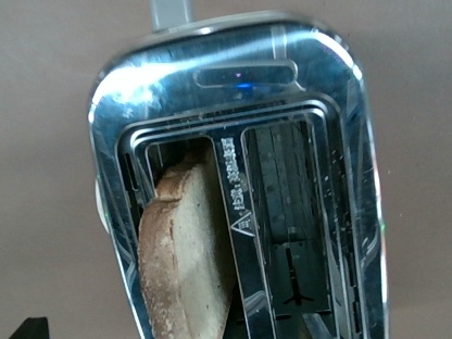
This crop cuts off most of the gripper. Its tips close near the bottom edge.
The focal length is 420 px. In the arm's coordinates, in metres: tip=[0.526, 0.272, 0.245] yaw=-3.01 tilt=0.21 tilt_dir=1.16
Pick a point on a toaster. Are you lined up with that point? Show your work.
Toaster: pixel (263, 87)
Where the gripper would land: (192, 267)
Offset right in the picture ≈ 0.035 m
Offset up in the picture ≈ 0.084 m
Picture right, in the arm's axes = (cos(yaw), sin(yaw)) = (cos(-3.01), sin(-3.01)) = (-0.991, -0.131)
Picture up, in the arm's axes = (-sin(yaw), cos(yaw)) = (0.131, -0.991)
Move = offset right × picture right + offset up × picture up = 0.035 × (-0.991, -0.131) + 0.084 × (0.131, -0.991) = (-0.024, -0.088) m
Target = tip + move = (0.526, 0.272) + (-0.024, -0.088) = (0.502, 0.184) m
Length of the move = √((-0.024)² + (-0.088)²) = 0.091 m
Lined up (within 0.02 m)? 0.091 ≥ 0.02, so no
